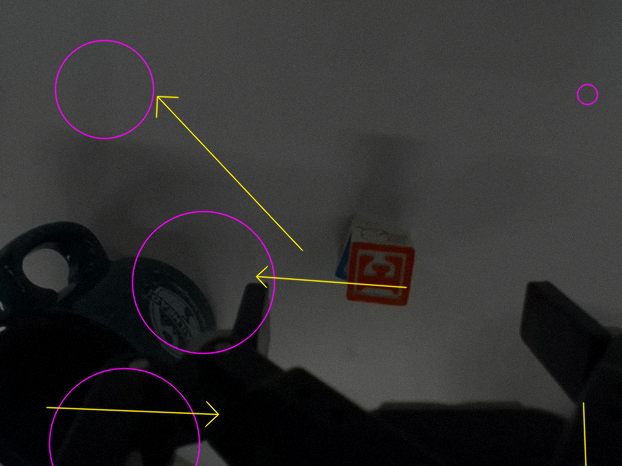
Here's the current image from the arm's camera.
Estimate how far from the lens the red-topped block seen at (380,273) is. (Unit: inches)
about 8.8 inches
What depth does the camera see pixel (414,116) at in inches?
about 10.2 inches
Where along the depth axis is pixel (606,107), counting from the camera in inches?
about 9.8 inches
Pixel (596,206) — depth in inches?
about 10.3 inches
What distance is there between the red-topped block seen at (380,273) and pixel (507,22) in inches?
about 5.7 inches
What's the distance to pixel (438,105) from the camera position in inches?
about 10.1 inches
